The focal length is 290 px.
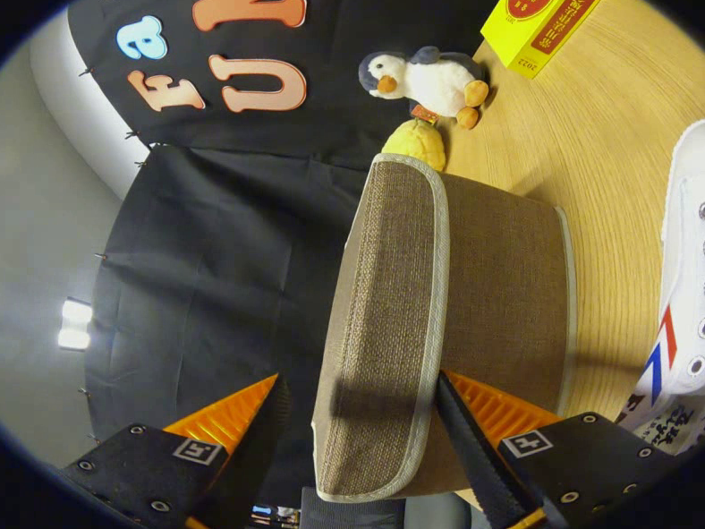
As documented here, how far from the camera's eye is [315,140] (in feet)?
3.271

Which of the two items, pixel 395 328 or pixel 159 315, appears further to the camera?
pixel 159 315

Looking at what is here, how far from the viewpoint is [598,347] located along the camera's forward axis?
14.7cm

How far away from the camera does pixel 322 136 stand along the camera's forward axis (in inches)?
37.85

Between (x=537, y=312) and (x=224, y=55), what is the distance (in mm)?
952

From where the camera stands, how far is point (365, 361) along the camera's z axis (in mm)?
125

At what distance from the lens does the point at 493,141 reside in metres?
0.352

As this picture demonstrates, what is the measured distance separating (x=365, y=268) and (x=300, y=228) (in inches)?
39.50

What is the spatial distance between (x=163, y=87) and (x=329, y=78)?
62.8 centimetres

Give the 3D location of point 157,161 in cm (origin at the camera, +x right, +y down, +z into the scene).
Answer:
(-93.6, -55.7, 110.1)

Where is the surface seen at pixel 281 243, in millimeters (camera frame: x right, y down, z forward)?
(-268, -88, 1079)

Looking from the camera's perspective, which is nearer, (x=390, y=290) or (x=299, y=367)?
(x=390, y=290)

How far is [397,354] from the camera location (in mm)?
127

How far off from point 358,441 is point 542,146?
13.24 inches

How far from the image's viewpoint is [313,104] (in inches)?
30.95

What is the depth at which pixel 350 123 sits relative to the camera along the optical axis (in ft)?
2.846

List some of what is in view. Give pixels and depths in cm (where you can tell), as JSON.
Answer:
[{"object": "penguin plush toy", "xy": [429, 81], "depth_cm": 36.3}, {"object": "yellow carton", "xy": [544, 13]}, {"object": "wooden table", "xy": [608, 148]}, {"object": "storage box", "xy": [502, 291], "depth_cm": 17.2}]

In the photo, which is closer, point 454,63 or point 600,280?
point 600,280
